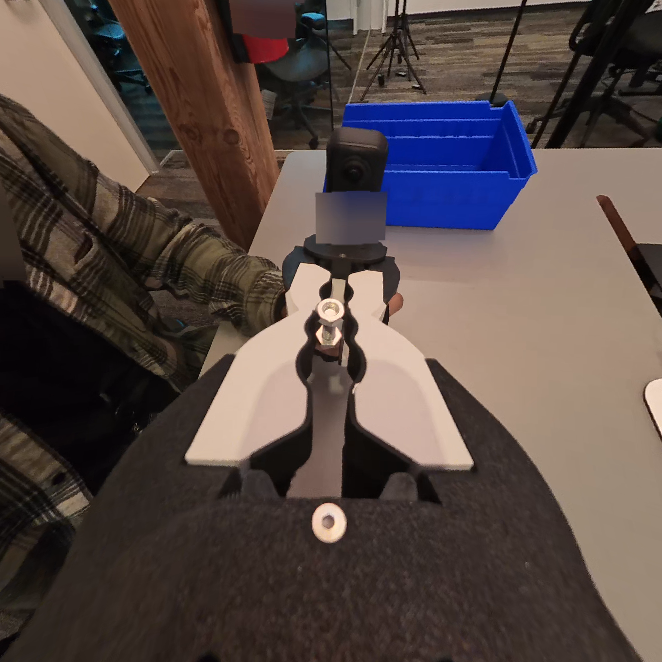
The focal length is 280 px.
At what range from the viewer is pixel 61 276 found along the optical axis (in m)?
0.278

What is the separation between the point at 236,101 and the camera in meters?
0.605

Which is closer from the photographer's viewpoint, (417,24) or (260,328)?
(260,328)

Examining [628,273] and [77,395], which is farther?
[628,273]

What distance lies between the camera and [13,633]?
33.9 cm

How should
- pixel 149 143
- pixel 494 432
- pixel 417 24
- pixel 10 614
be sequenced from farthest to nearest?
1. pixel 417 24
2. pixel 149 143
3. pixel 10 614
4. pixel 494 432

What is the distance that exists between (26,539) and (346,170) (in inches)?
18.02

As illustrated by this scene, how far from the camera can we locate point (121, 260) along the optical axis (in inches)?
14.41

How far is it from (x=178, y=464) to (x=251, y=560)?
2.9 centimetres

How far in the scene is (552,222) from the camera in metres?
0.457

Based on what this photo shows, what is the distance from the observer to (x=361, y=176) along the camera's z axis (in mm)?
212

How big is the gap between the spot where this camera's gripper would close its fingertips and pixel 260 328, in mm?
198

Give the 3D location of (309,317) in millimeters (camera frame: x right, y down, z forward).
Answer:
(-9, -6, 116)

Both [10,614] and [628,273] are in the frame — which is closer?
[10,614]

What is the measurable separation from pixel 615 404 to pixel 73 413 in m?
0.602

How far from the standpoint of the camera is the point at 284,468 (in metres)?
0.071

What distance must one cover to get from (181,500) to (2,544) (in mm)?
376

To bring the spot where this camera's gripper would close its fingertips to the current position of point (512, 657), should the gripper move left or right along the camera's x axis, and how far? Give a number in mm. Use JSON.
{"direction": "right", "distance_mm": 24}

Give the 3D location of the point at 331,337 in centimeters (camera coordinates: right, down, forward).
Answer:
(0.0, 0.4, 16.0)

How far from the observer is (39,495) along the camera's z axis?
274mm

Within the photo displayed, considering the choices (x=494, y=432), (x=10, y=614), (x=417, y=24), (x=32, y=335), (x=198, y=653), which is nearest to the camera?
(x=198, y=653)

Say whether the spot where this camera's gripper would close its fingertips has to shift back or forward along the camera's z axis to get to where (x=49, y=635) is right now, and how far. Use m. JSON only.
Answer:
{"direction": "back", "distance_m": 0.104}

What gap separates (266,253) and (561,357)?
1.453 ft

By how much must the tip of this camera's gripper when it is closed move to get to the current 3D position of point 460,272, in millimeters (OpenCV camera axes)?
(194, -79, 274)

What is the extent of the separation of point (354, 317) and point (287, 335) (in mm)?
29

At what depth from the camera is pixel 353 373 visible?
0.350 feet

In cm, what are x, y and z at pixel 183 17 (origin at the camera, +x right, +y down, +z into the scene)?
(-25.7, -54.8, 48.5)
